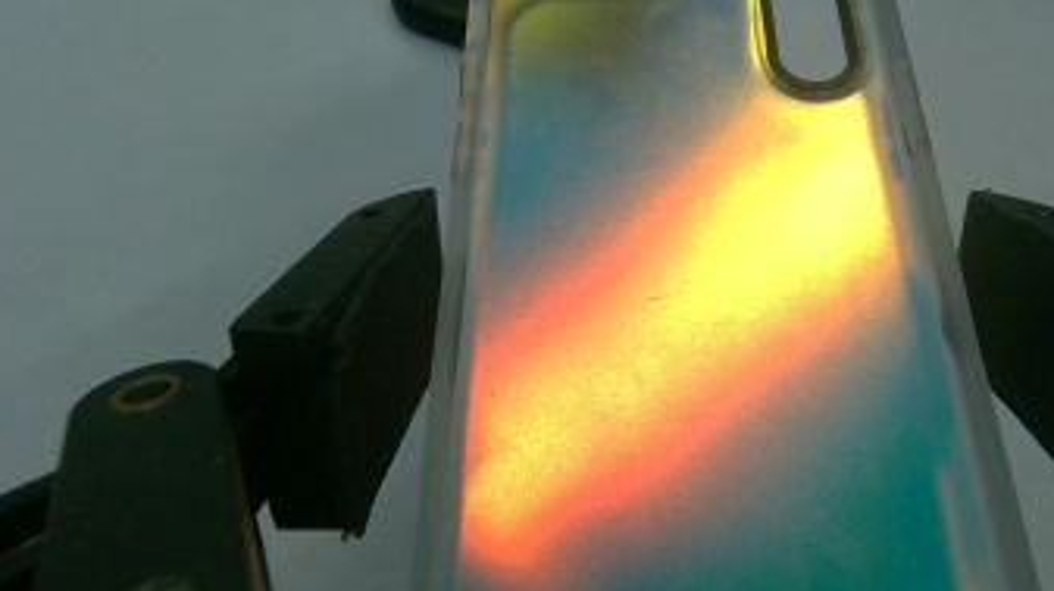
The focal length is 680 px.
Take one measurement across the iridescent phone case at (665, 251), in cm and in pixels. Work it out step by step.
Actual size ≈ 6.6 cm
Edges: (448, 251), (952, 251)
Size in pixels = 952 - 448 = 504 px
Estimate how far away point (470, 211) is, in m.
0.091
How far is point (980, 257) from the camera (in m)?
0.092
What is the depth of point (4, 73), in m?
0.167
